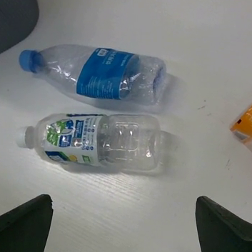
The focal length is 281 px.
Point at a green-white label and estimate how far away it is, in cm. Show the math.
Position in the image: (74, 140)
Edge pixels: (70, 161), (74, 115)
Apparent size = √((74 − 70)² + (161 − 115)²) = 46 px
True size ≈ 5.9 cm
Depth = focal length × true size ÷ apparent size = 281 × 5.9 ÷ 46 = 36.0 cm
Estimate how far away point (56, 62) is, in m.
0.403
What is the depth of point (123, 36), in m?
0.433
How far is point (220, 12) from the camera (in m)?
0.409
